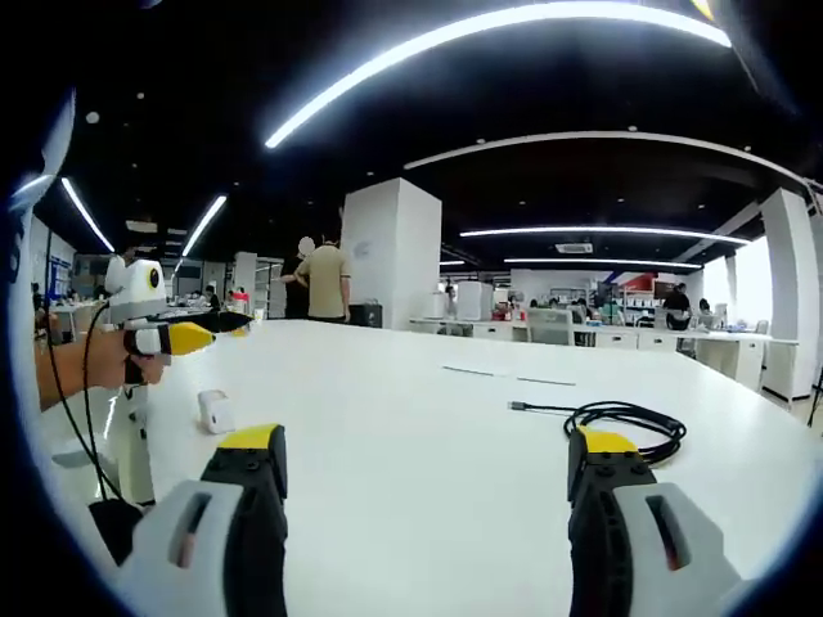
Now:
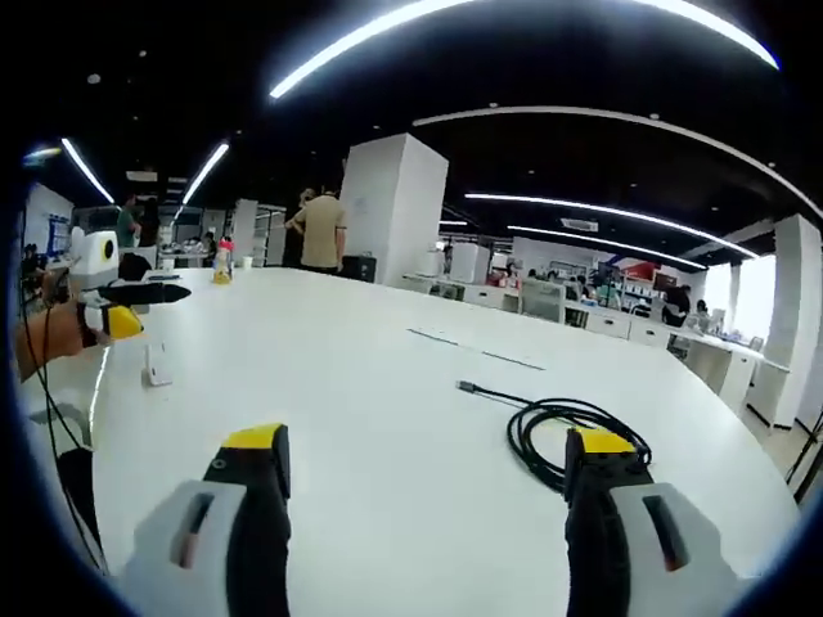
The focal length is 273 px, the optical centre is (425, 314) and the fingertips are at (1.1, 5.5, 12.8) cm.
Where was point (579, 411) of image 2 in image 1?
[620, 410]
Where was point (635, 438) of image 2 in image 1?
[677, 425]
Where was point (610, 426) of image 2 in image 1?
[652, 418]
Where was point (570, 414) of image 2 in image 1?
[612, 413]
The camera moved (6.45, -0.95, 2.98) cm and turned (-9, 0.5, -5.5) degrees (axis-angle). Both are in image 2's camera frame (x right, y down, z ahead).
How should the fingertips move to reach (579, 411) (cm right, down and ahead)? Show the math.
In image 1: (620, 410)
Lens distortion: too large to triangulate
Depth ≈ 27.5 cm
Right of the camera ≈ 18.5 cm
Down from the camera ≈ 11.8 cm
From the fingertips = (right, down, depth) - fingertips = (18.5, 11.8, 27.5) - (1.1, 5.5, 12.8) = (17.4, 6.3, 14.7) cm
If I closed now, would that point be between the fingertips? no
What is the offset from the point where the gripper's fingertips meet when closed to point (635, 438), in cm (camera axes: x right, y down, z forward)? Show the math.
In image 1: (677, 425)
Lens distortion: too large to triangulate
Depth ≈ 20.7 cm
Right of the camera ≈ 22.9 cm
Down from the camera ≈ 13.6 cm
From the fingertips = (right, down, depth) - fingertips = (22.9, 13.6, 20.7) - (1.1, 5.5, 12.8) = (21.8, 8.1, 7.9) cm
If I closed now, would that point be between the fingertips? no
